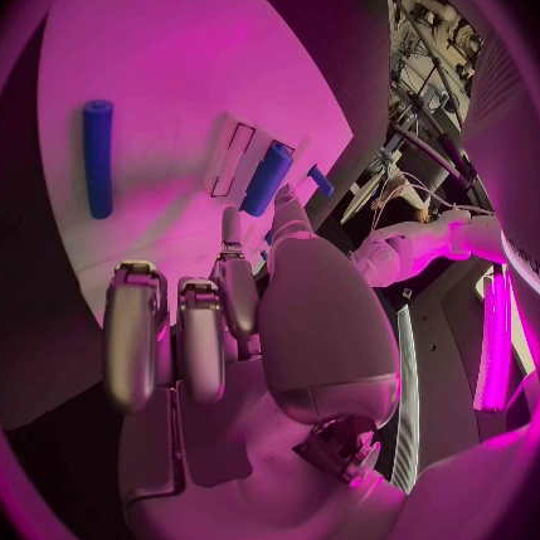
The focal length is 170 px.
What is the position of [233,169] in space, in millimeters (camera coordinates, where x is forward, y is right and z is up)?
(122, -29, 64)

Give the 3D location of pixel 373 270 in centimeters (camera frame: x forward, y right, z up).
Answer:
(32.7, 22.2, -0.2)

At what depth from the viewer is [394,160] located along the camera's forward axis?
0.97m

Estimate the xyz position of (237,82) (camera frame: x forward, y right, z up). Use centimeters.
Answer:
(8.1, -2.0, 9.6)

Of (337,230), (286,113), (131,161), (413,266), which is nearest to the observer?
(131,161)

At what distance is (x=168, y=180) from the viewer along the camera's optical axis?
0.10 metres

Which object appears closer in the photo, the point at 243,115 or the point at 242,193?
the point at 243,115

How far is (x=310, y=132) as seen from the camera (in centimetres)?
17.2

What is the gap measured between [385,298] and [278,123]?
305.5 centimetres

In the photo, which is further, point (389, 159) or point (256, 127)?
point (389, 159)

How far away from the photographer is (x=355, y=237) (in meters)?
2.42

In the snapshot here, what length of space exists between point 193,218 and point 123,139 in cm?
8.9

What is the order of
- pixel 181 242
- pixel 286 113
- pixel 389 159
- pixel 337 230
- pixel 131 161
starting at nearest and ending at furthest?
pixel 131 161, pixel 286 113, pixel 181 242, pixel 389 159, pixel 337 230

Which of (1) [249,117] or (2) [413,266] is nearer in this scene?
(1) [249,117]

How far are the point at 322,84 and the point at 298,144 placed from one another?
0.06 metres

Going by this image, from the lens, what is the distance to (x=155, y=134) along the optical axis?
0.07m

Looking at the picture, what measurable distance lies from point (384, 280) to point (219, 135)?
398 mm

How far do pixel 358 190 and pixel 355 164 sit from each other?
3.979 ft

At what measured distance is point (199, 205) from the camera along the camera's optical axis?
0.461ft

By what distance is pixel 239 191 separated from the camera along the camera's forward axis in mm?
145

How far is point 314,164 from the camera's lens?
23.1 cm

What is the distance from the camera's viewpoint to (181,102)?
6.9cm

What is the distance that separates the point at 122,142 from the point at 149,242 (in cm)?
7.7
